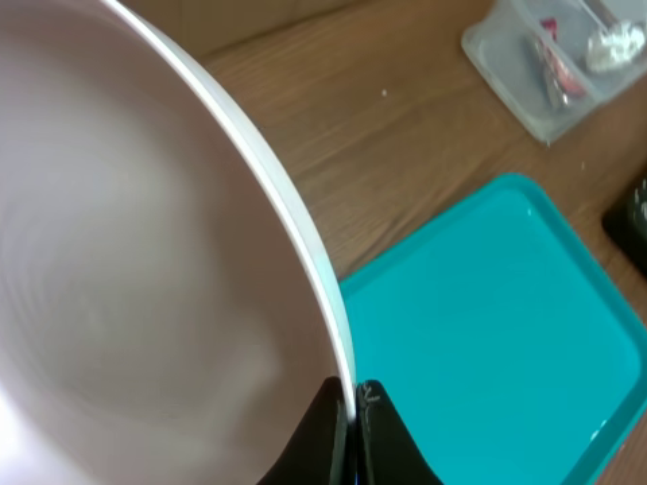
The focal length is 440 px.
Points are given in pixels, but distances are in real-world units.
Question: Determine the distance from pixel x=429, y=333 to pixel x=464, y=35.
Answer: 40.6 cm.

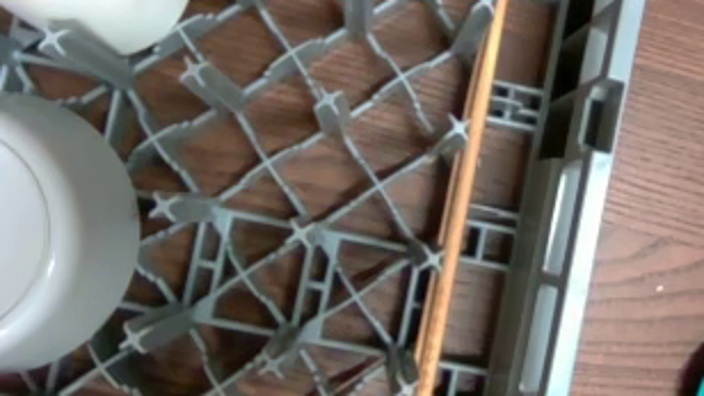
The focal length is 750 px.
Question: Determine the distance from pixel x=524, y=301 to pixel x=629, y=344.
Answer: 9.4 cm.

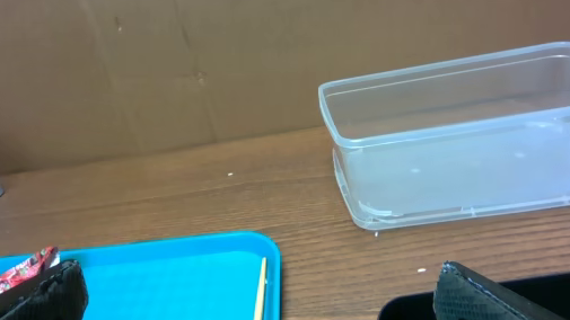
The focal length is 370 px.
Question: Determine the distance from pixel x=122, y=174 to pixel x=502, y=258.
Answer: 54.0 cm.

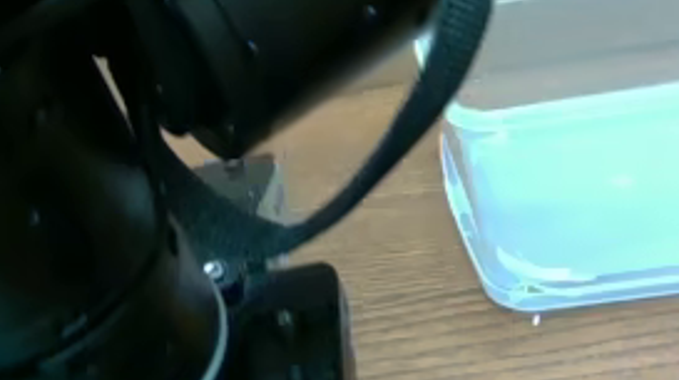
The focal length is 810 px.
Question: Determine the distance from pixel x=36, y=301 to pixel x=75, y=142.
Answer: 2.8 cm.

